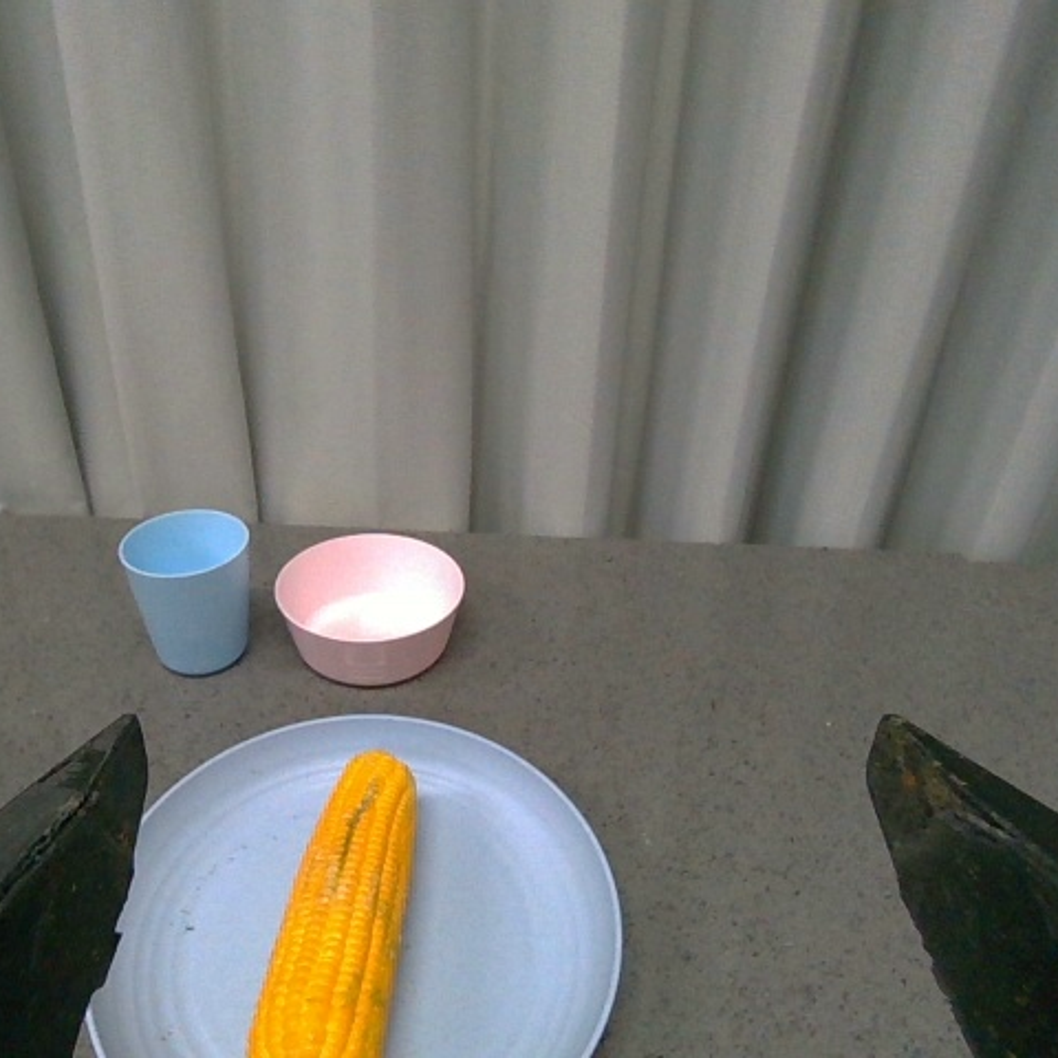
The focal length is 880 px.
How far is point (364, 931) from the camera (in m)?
0.340
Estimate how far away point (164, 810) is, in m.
0.421
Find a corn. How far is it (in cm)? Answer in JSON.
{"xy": [325, 997], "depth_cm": 31.3}
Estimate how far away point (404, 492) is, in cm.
69.7
